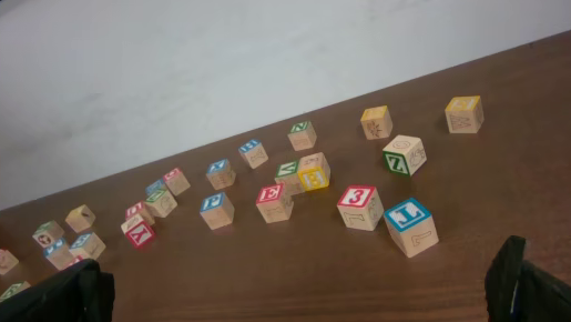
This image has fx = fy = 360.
Is it the point at (373, 285) or the point at (271, 136) that's closer to the camera? -> the point at (373, 285)
Which is the more faraway one, the point at (11, 274) or the point at (131, 179)? -> the point at (131, 179)
How far does the point at (381, 89) lie from the point of view of this shot? -> approximately 602 mm
distance camera the point at (221, 171) -> approximately 524 mm
